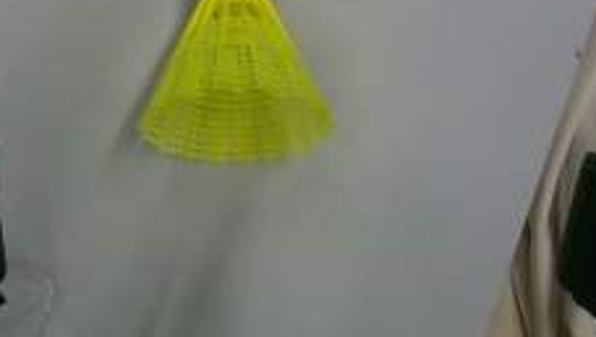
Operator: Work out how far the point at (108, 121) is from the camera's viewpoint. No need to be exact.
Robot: 8in
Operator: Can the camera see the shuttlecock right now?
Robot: yes
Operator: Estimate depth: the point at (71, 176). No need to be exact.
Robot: 8in
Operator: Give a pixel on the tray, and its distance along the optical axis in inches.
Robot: tray not visible
